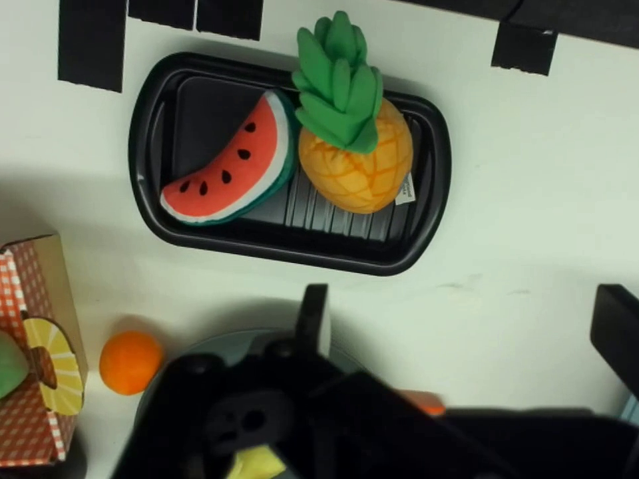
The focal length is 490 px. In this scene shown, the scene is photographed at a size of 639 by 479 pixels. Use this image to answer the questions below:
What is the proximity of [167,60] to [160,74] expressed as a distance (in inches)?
0.47

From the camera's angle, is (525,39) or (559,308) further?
(559,308)

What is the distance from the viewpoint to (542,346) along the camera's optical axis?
0.465 meters

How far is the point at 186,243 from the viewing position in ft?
1.384

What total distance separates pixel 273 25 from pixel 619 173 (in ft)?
1.055

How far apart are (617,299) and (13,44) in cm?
45.8

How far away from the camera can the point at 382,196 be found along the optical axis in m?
0.348

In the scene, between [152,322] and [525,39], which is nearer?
[525,39]

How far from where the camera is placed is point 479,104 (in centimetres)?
40.1

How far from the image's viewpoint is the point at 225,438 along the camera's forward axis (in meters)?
0.110

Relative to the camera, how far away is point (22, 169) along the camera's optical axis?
438 millimetres

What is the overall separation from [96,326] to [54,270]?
0.076m

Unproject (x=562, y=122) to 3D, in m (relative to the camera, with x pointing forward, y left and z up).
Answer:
(0.401, -0.207, 0.101)

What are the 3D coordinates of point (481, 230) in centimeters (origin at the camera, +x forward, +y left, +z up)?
(43.3, -14.7, 0.8)

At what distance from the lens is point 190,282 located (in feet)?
1.515

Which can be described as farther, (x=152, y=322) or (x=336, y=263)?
(x=152, y=322)

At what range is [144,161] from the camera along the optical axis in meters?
0.401

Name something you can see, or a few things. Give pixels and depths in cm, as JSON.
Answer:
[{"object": "plush pineapple", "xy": [351, 130], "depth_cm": 30.4}, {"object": "black tray", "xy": [208, 120], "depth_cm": 41.5}]
